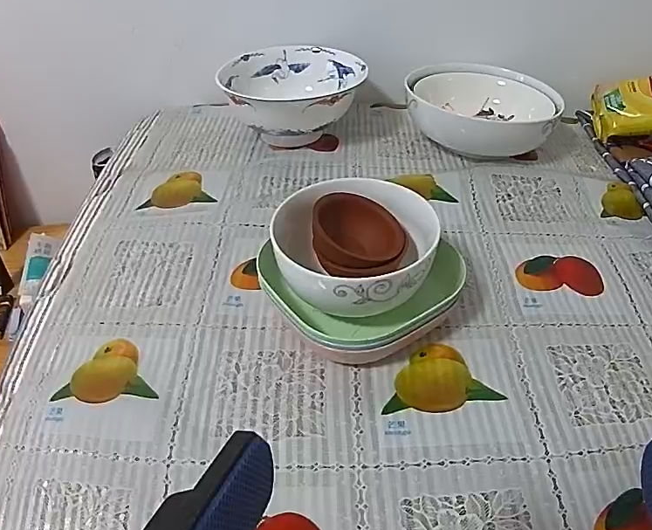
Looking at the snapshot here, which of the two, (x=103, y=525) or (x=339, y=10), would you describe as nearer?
(x=103, y=525)

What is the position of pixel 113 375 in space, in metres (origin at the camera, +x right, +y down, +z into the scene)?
(-0.162, 0.077, 0.374)

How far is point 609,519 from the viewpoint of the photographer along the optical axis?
0.886ft

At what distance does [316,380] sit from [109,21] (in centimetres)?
58.9

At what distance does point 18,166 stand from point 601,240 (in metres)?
0.86

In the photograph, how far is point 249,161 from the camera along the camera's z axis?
23.47 inches

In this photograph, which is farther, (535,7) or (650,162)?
(535,7)

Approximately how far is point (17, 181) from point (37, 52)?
226 mm

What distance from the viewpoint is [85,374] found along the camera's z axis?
0.38 m

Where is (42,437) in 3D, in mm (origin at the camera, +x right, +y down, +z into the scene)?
(-209, 114, 331)

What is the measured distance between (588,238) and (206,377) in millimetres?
376

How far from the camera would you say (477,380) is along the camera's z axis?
14.28 inches

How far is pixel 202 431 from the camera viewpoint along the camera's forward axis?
0.34 meters

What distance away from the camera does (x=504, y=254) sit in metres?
0.47

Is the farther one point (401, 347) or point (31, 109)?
point (31, 109)

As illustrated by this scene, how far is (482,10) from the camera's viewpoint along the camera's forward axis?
2.086 feet

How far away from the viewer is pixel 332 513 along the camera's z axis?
11.47 inches

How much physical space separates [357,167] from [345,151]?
0.04 m

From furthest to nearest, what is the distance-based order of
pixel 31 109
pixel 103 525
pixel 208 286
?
pixel 31 109 → pixel 208 286 → pixel 103 525

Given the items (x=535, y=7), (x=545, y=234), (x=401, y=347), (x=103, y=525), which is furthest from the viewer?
(x=535, y=7)

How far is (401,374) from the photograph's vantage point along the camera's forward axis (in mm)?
370

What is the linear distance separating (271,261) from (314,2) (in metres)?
0.41

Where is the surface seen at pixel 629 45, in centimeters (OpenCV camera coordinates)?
(41.7, -32.8, 63.9)
